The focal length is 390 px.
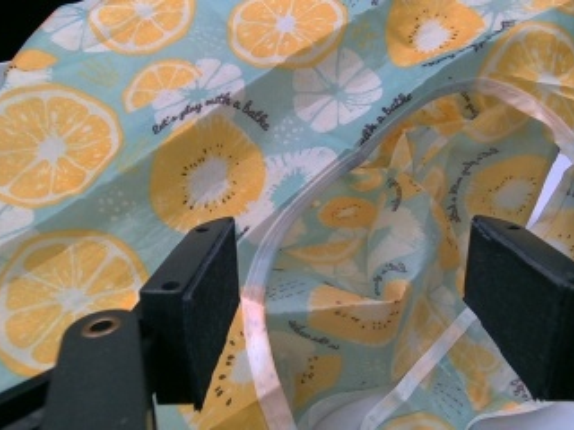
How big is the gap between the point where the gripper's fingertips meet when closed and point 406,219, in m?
0.094

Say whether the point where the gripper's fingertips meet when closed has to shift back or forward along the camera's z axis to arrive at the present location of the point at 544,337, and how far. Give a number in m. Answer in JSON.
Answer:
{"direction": "back", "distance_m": 0.042}

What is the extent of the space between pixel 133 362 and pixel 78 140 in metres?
0.126

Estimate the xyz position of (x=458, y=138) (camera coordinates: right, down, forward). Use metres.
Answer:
(0.096, -0.043, 0.210)

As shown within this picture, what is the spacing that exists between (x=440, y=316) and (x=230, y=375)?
0.129 metres

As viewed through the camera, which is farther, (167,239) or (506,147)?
(506,147)

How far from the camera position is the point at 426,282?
0.193m

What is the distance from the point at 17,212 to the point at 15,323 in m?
0.038

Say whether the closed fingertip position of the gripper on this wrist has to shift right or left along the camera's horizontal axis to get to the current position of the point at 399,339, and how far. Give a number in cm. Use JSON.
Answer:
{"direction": "right", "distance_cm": 3.3}

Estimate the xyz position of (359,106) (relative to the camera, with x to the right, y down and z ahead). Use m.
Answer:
(0.031, -0.046, 0.161)

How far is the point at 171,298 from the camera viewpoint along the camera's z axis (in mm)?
68

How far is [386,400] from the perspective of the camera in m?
0.179

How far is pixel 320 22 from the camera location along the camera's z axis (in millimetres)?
172

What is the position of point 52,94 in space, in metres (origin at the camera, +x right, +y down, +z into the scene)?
(-0.094, -0.049, 0.164)

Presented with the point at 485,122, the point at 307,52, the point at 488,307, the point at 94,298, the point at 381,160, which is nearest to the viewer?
the point at 488,307

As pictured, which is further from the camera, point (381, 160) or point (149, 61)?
point (381, 160)

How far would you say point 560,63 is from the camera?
154 mm

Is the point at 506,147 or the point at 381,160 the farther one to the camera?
the point at 381,160

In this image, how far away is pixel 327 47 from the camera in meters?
0.169

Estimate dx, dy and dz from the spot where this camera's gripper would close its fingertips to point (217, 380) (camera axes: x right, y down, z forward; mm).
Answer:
(-39, 44, 10)

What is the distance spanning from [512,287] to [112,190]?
134mm

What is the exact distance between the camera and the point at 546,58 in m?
0.154

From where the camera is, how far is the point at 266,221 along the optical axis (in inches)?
5.67

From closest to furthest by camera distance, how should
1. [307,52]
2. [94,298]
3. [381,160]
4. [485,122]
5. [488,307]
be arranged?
[488,307] < [94,298] < [307,52] < [485,122] < [381,160]

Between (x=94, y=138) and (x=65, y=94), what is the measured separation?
0.083ft

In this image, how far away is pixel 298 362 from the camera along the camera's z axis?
17.1 cm

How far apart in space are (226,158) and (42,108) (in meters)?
0.074
